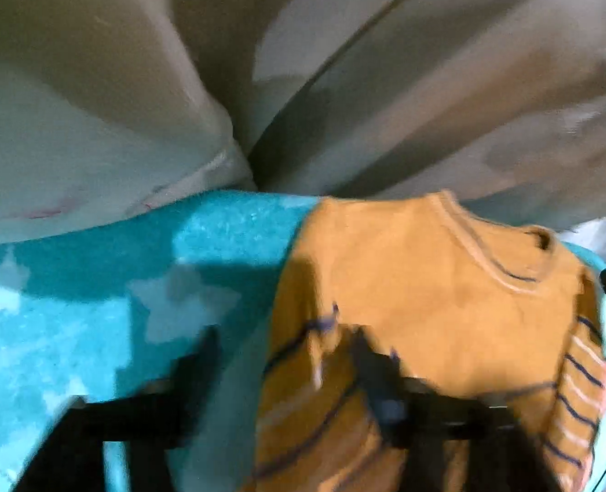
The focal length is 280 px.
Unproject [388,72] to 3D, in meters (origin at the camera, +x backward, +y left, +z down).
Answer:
(-0.110, -0.041, -0.081)

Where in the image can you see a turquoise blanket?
(59, 316)

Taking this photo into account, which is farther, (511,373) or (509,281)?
(509,281)

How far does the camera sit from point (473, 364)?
0.499 feet

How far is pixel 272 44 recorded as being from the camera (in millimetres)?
95

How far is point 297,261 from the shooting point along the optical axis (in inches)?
5.52

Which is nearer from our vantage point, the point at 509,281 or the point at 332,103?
the point at 332,103

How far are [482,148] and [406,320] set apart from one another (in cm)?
13.5

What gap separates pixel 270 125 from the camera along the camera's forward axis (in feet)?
0.556

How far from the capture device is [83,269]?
134 mm

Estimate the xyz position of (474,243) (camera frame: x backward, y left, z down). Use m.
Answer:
(-0.189, -0.132, -0.003)

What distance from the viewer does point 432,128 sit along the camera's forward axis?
144 mm

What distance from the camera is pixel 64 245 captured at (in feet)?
0.440

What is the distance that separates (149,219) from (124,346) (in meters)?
0.078

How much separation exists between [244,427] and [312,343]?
0.067m

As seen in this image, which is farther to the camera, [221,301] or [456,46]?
[221,301]

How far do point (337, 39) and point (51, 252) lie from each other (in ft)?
0.670

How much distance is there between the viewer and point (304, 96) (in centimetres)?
14.0
